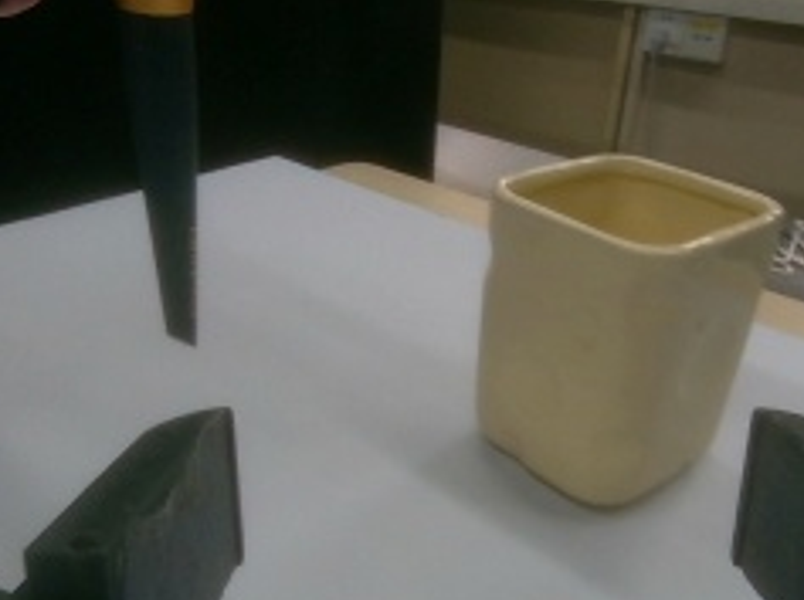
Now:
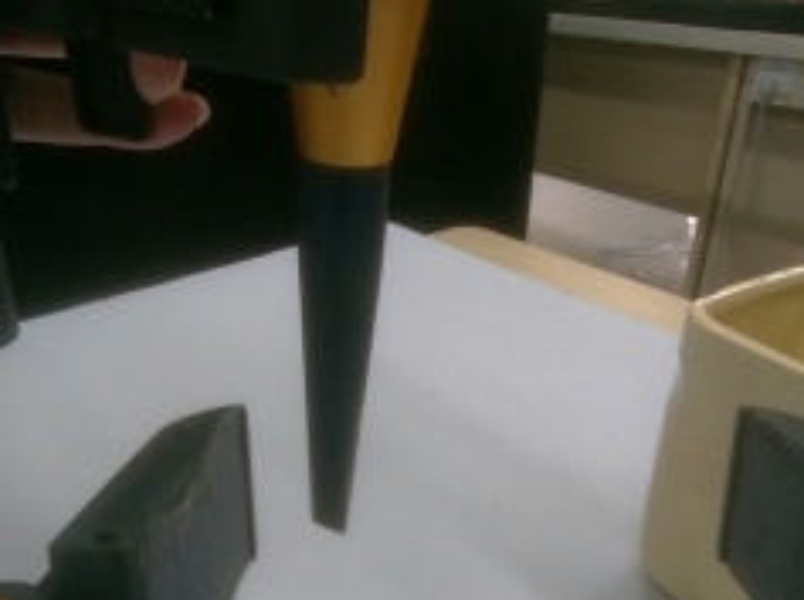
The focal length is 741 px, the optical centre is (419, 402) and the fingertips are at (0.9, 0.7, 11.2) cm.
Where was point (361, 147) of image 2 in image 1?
[156, 1]
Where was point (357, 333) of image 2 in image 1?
[185, 166]
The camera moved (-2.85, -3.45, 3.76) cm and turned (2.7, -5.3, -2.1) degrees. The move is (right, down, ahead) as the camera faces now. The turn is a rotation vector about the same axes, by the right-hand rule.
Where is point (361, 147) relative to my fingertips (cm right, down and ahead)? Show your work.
Same point in image 1: (156, 1)
Lens distortion: small
Corrected for the turn = (156, 1) rotated by (-2.7, 5.3, 2.1) degrees = (249, 47)
Parallax in x = 249 - 361 = -112 px
Pixels from centre = 249 - 419 = -170 px
Depth = (focal length * move right - pixels from centre * move ahead) / parallax = (741 * (-2.85) - (-170) * 3.76) / (-112) = (-2111.85 - (-639.2)) / (-112) = -1472.65 / (-112) = 13.1 cm
Right of the camera = (x - centre x) * depth / focal length = (361 - 419) * 13.1 / 741 = -1.0 cm
Down from the camera = (y - centre y) * depth / focal length = (147 - 402) * 13.1 / 741 = -4.5 cm
From the fingertips = (right, down, depth) - fingertips = (-1.0, -4.5, 13.1) - (0.9, 0.7, 11.2) = (-1.9, -5.2, 1.9) cm
If I closed now, would that point be between the fingertips? no
